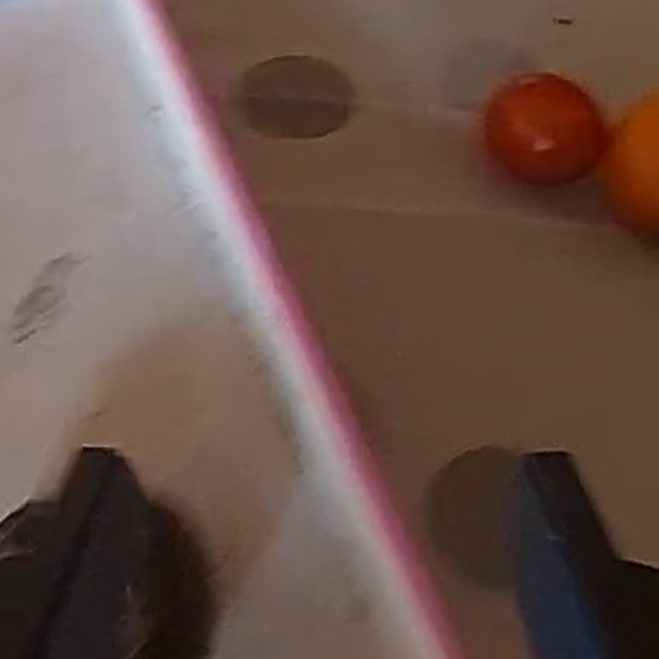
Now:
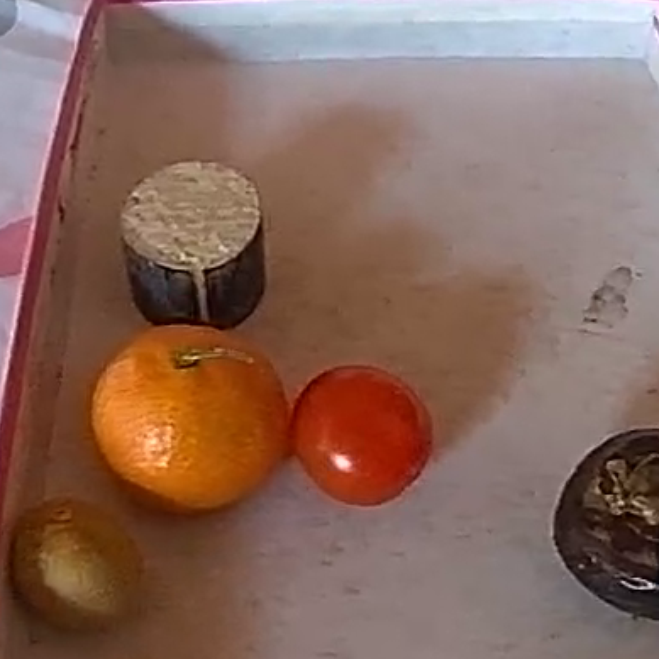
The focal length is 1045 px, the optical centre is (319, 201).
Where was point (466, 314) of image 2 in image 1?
out of view
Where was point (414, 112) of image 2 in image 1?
out of view
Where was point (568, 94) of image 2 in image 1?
[8, 42]
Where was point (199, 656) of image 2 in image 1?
out of view
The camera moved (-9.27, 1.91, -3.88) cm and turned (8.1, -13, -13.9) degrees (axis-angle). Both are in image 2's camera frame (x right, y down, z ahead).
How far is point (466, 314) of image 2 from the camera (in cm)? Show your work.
Match in image 1: out of view, so can't triangulate
Depth ≈ 26.2 cm
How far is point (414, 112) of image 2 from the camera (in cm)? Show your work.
Match in image 1: out of view, so can't triangulate
Depth ≈ 31.9 cm
